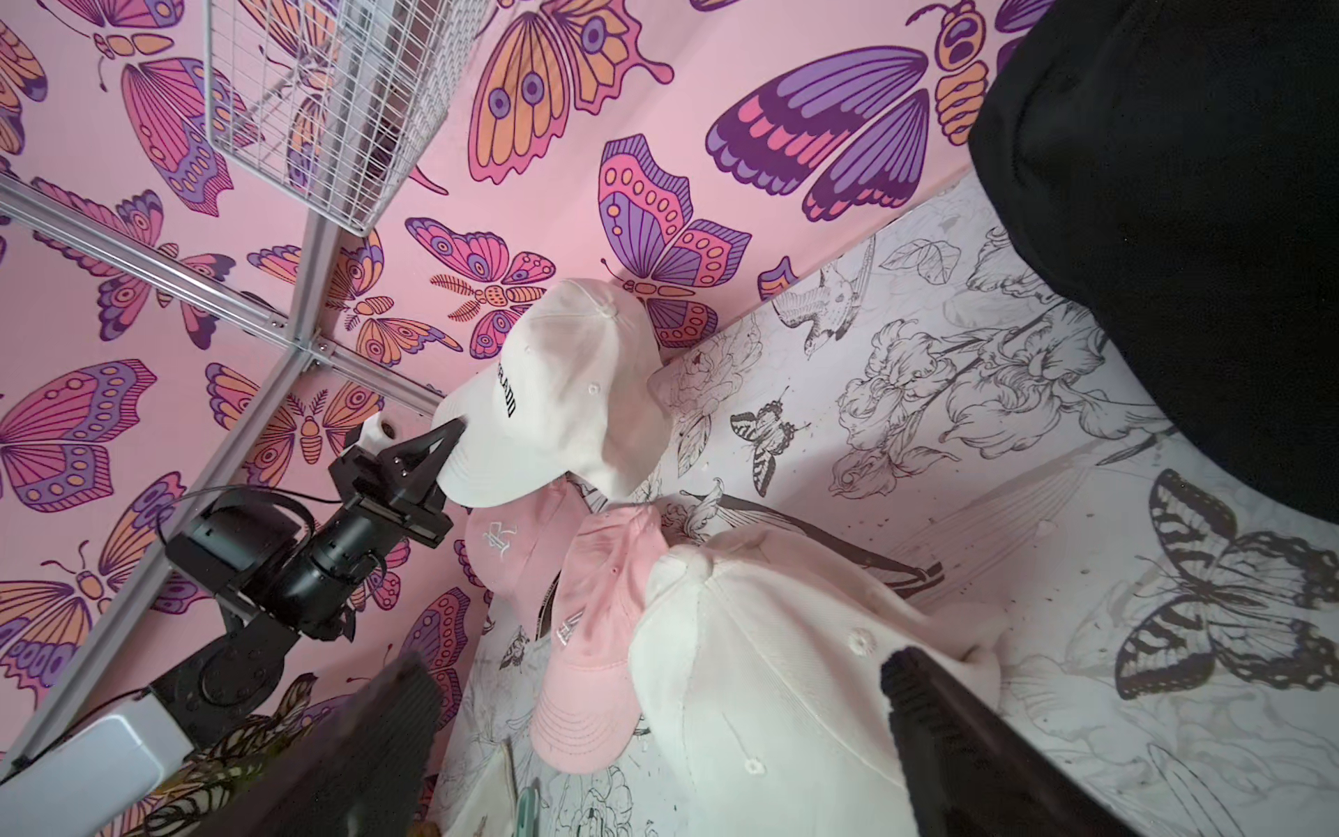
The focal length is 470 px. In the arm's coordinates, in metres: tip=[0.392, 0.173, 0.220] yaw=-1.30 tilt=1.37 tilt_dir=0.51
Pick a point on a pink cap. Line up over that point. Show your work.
Pink cap: pixel (588, 710)
Spot straight below the gripper: (1056, 807)
Error right in the picture ~ -0.292 m
Error up in the picture ~ 0.084 m
Picture right, in the arm's axes = (cos(yaw), sin(yaw)) = (cos(-1.30), sin(-1.30)) = (0.267, -0.964)
Picture up, in the arm's axes = (-sin(yaw), cos(yaw)) = (0.964, 0.267)
Move = error right * picture right + error up * picture up = -0.292 * (0.267, -0.964) + 0.084 * (0.964, 0.267) = (0.003, 0.304) m
Target = tip + move = (0.392, 0.173) + (0.003, 0.304) = (0.395, 0.477) m
Length of the move = sqrt(0.003**2 + 0.304**2) = 0.304 m
Lined up to begin with (within 0.02 m)? 0.304 >= 0.02, so no
